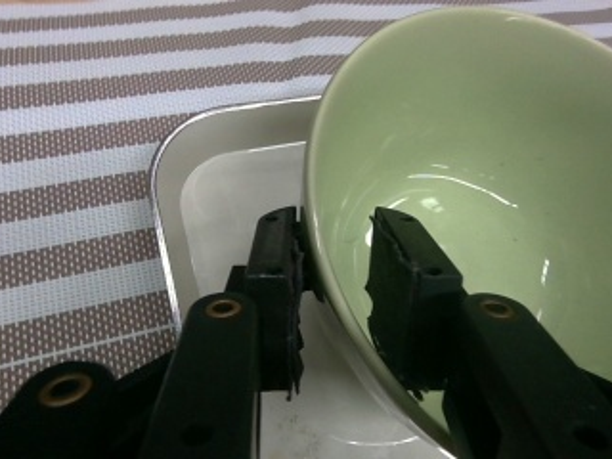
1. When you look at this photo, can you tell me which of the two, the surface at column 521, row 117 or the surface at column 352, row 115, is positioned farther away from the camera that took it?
The more distant is the surface at column 521, row 117.
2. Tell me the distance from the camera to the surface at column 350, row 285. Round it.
Somewhere near 13 centimeters.
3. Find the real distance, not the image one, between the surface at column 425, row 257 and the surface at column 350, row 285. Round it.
My estimate is 6 centimeters.
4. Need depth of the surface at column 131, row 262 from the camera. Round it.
About 14 centimeters from the camera.
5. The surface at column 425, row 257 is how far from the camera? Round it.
Maybe 8 centimeters.
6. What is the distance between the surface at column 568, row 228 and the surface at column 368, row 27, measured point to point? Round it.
approx 13 centimeters
